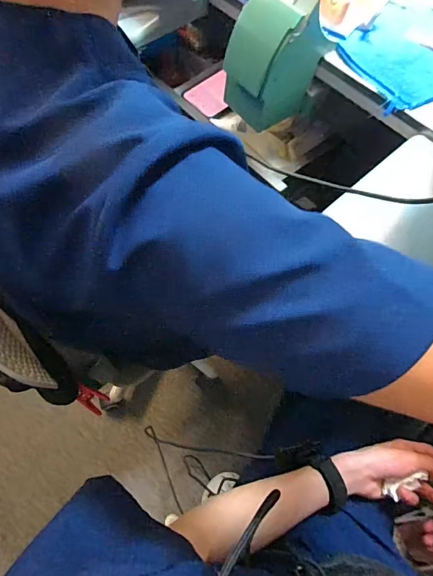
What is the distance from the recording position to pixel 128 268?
0.654 feet

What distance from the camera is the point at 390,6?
514 mm

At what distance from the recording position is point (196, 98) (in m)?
0.588

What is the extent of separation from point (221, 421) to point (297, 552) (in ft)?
1.920

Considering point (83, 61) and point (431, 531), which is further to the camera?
point (431, 531)

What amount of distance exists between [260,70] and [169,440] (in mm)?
855

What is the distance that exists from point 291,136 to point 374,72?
0.141 m

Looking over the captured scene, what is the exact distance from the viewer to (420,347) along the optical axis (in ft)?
0.660

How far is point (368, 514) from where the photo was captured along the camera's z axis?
0.541 m

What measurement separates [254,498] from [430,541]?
0.297 meters

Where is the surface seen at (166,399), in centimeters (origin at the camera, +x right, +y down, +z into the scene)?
(-14.3, 30.2, 101.9)

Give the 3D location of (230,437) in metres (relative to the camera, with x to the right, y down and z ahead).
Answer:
(0.029, 0.396, 1.016)

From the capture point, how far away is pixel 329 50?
46.1 cm

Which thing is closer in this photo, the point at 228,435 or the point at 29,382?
the point at 29,382

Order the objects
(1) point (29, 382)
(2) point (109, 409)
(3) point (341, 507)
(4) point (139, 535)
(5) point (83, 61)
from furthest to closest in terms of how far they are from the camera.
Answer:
1. (2) point (109, 409)
2. (3) point (341, 507)
3. (1) point (29, 382)
4. (4) point (139, 535)
5. (5) point (83, 61)

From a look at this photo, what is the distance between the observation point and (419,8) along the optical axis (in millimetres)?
508

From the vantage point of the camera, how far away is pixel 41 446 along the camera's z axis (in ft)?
2.977

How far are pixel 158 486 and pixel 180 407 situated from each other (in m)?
0.207

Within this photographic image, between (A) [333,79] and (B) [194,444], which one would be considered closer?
(A) [333,79]

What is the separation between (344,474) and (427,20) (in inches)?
22.78

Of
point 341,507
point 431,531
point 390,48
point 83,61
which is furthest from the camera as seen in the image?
point 431,531

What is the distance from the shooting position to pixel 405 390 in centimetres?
22.6

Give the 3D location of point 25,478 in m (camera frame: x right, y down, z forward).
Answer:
(-0.472, 0.468, 0.875)
